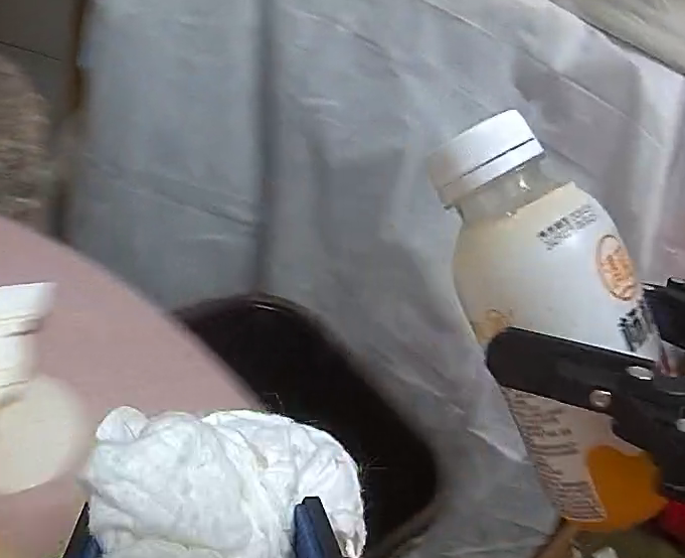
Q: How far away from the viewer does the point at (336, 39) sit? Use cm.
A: The point at (336, 39) sits about 56.5 cm away.
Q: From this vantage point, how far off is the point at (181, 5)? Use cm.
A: Somewhere near 62.2 cm.
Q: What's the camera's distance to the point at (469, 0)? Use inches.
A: About 20.2 in from the camera.
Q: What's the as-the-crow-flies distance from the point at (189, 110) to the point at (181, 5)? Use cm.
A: Estimated: 12.2 cm.
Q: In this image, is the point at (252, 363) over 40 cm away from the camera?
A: yep
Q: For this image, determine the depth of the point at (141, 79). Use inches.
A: Around 25.9 in.
